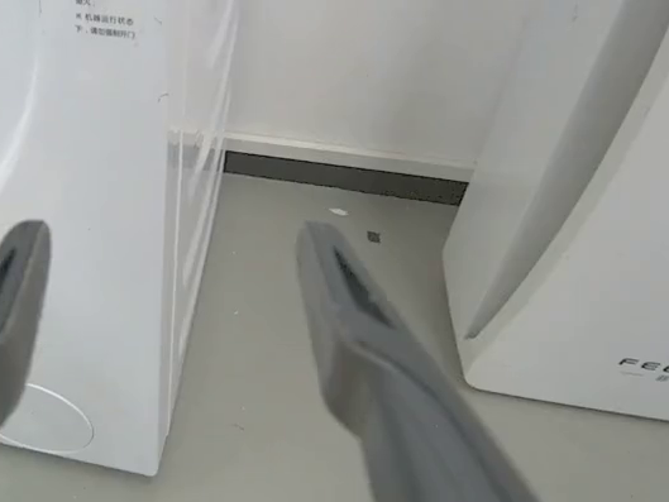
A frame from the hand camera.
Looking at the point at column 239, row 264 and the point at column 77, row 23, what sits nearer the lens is the point at column 77, row 23.
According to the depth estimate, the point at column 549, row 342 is sixty-seven centimetres from the camera.
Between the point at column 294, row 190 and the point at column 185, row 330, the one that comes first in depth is the point at column 185, row 330.
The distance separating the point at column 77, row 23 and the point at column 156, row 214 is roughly twelve centimetres.
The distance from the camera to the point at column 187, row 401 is sixty-six centimetres.
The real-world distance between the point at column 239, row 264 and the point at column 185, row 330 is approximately twenty-three centimetres.
